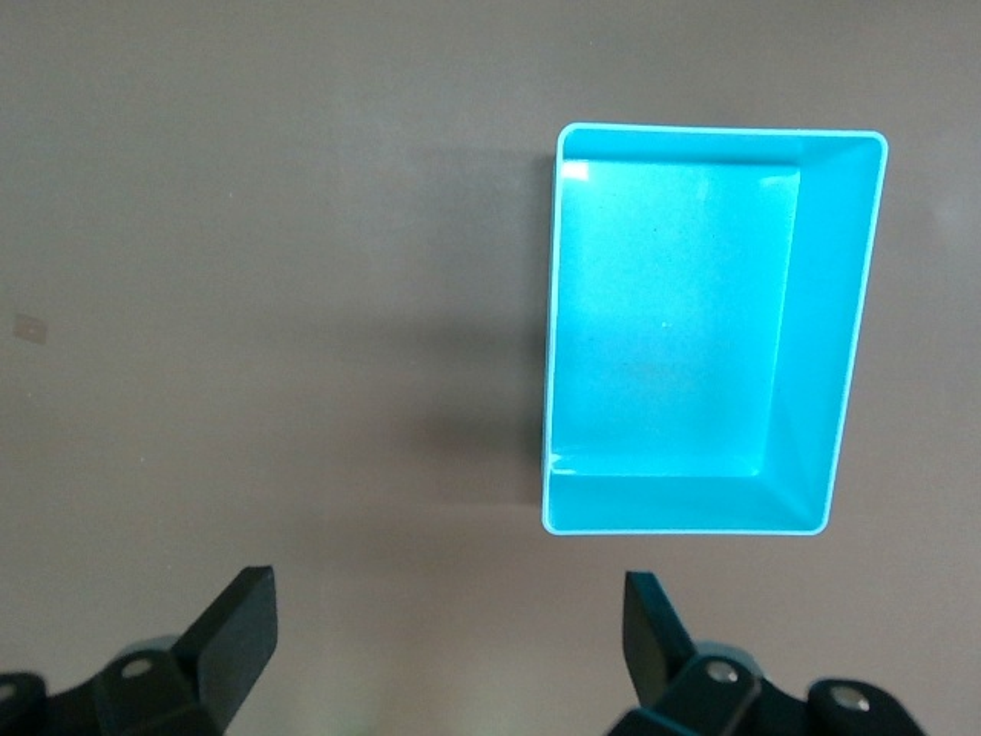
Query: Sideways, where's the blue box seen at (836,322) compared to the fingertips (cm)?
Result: 28.8 cm right
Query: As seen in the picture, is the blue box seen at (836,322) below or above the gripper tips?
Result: Above
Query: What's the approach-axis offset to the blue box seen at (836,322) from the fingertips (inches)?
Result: About 12.4 in
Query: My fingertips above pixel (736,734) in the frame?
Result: Yes
